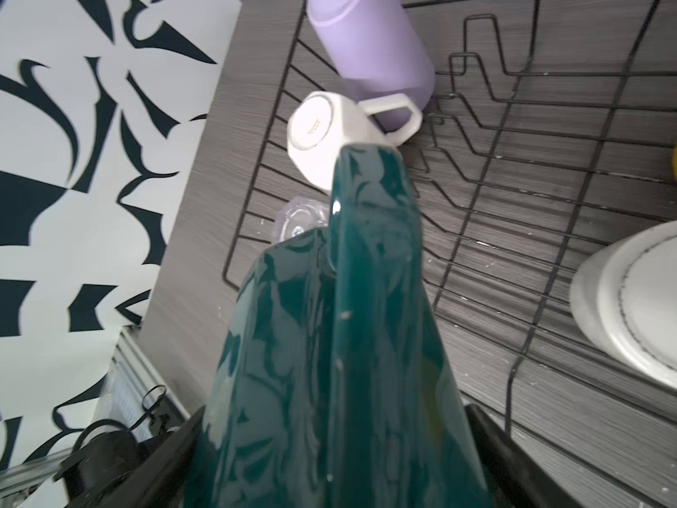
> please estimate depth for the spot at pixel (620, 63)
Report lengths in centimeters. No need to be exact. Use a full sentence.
The range from the camera to the spot at pixel (620, 63) is 24 cm.
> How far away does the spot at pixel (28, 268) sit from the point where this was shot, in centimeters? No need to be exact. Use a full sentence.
The depth of the spot at pixel (28, 268) is 48 cm.
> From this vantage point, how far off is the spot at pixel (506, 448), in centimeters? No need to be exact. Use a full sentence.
The spot at pixel (506, 448) lies at roughly 7 cm from the camera.
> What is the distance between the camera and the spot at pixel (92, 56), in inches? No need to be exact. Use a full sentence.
Seen from the camera, the spot at pixel (92, 56) lies at a depth of 18 in.
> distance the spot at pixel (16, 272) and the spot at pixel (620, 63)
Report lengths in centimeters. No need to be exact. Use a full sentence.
The distance from the spot at pixel (16, 272) to the spot at pixel (620, 63) is 82 cm.
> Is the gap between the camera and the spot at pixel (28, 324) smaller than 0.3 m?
No
